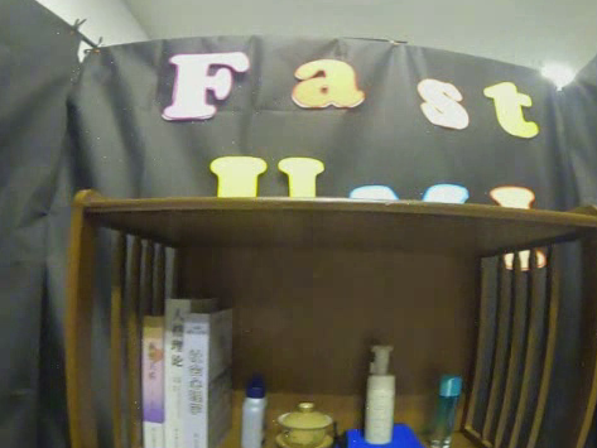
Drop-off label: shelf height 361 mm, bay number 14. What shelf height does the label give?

361 mm

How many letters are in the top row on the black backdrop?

There are four letters in the top row.

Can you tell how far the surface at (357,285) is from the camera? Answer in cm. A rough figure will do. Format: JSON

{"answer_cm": 69}

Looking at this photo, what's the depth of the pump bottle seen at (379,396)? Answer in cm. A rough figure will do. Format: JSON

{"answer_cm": 57}

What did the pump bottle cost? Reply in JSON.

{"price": null, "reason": "can't tell from the photo"}

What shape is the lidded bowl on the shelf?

The lidded bowl is round.

